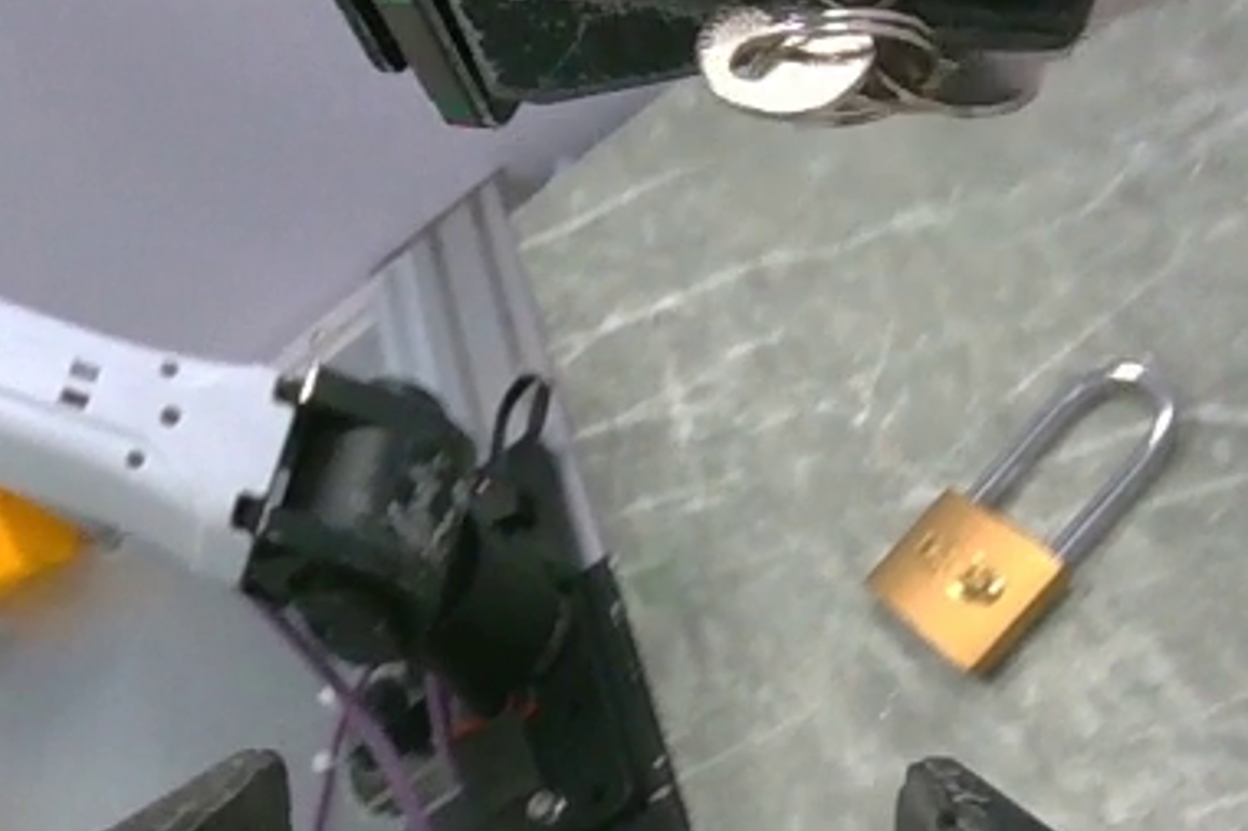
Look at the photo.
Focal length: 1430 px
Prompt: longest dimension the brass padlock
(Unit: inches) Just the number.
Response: 4.7

